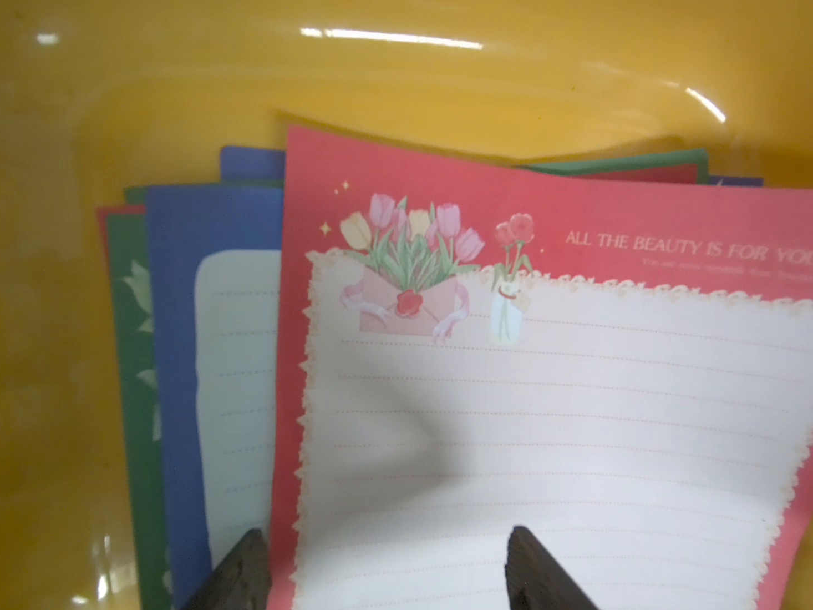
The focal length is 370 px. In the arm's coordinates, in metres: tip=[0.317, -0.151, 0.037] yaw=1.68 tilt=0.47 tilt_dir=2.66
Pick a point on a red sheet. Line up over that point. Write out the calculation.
Red sheet: pixel (574, 403)
Spot straight below the gripper: (377, 520)
Error right in the picture ≈ 0.058 m
Error up in the picture ≈ 0.029 m
Picture right, in the arm's axes = (cos(yaw), sin(yaw)) = (cos(1.68), sin(1.68)) = (-0.109, 0.994)
Picture up, in the arm's axes = (-sin(yaw), cos(yaw)) = (-0.994, -0.109)
Move = error right * picture right + error up * picture up = 0.058 * (-0.109, 0.994) + 0.029 * (-0.994, -0.109) = (-0.035, 0.054) m
New position = tip + move = (0.317, -0.151) + (-0.035, 0.054) = (0.282, -0.097) m
Length of the move = sqrt((-0.035)^2 + 0.054^2) = 0.064 m
Lined up to begin with (within 0.02 m)? 0.064 >= 0.02, so no
